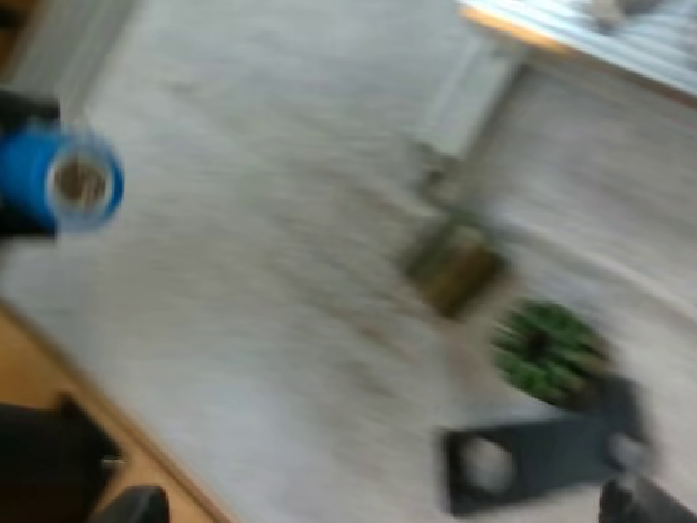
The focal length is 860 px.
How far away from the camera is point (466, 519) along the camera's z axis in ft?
1.284

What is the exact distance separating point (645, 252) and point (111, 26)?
430 mm

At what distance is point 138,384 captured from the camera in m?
0.535

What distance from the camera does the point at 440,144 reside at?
0.453 meters

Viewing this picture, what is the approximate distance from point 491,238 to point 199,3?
31.2 cm

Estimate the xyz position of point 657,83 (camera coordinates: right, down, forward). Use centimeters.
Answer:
(12.3, -7.1, 35.0)

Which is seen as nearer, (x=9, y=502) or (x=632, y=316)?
(x=632, y=316)

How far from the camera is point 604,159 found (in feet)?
1.323

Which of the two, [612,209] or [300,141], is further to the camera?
[300,141]

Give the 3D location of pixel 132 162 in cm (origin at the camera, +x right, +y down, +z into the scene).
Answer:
(-14.7, -6.7, 59.3)

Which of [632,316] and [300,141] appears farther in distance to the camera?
[300,141]

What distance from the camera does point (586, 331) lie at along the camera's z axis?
349mm

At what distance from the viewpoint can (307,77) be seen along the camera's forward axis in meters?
0.523

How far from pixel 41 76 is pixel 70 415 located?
0.260 metres

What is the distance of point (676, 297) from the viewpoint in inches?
14.48

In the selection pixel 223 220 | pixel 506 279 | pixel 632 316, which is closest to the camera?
pixel 632 316

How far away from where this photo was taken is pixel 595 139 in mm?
408

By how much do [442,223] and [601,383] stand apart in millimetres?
104

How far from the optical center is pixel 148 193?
0.576 meters

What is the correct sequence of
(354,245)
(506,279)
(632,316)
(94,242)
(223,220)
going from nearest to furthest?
(632,316), (506,279), (354,245), (223,220), (94,242)

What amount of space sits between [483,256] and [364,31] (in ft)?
0.605

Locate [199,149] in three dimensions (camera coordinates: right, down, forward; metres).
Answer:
(-0.096, -0.072, 0.559)
